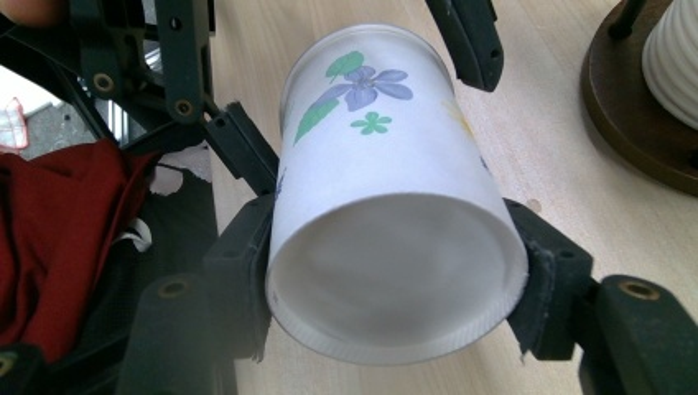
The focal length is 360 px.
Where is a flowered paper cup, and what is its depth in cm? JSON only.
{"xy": [395, 275], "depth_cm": 6.4}
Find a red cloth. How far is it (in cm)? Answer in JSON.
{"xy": [71, 193], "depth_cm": 26.1}
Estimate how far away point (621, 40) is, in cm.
15.1
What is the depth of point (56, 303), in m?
0.22
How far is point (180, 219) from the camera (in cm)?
29.2
